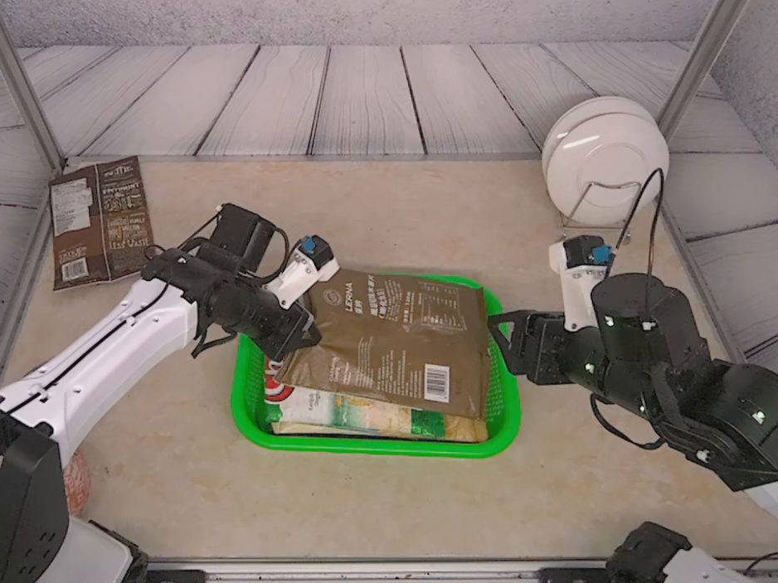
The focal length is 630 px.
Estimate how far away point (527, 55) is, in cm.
109.3
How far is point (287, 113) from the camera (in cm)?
119.2
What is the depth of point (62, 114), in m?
1.188
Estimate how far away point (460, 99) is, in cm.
116.2
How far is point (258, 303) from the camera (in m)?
0.706
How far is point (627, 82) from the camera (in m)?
1.140
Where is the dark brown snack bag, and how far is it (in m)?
(105, 196), 1.155 m
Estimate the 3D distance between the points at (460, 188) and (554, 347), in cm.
61.4
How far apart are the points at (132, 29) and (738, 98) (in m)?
1.004
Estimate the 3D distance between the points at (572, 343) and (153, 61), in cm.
82.8
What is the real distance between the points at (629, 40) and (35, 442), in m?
1.067
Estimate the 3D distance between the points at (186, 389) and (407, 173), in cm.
58.0
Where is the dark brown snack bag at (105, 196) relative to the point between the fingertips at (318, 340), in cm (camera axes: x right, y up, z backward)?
-39.2, 19.0, -34.0
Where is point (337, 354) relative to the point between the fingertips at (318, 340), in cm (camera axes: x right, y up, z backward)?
2.6, -1.7, 0.4
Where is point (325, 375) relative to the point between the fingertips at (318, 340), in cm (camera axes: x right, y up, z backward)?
1.0, -4.4, 0.4
